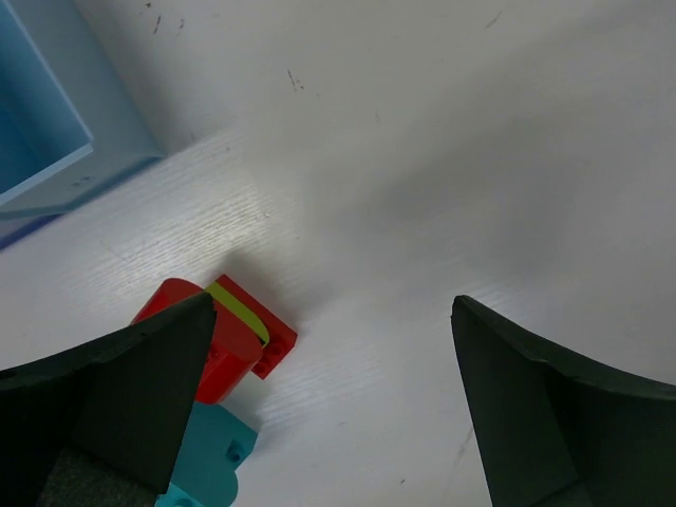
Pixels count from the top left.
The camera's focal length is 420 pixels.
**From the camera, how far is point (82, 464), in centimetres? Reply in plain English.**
The depth of point (82, 464) is 7.8 centimetres.

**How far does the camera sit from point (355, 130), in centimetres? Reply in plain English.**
In camera coordinates, point (355, 130) has a depth of 25.2 centimetres.

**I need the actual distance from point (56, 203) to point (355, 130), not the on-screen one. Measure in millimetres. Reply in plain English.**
As the crow flies, point (56, 203) to point (355, 130) is 179 millimetres.

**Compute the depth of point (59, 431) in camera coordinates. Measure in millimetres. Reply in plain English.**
Point (59, 431) appears at a camera distance of 71 millimetres.

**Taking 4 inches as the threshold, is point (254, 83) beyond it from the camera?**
yes

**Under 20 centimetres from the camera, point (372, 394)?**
no

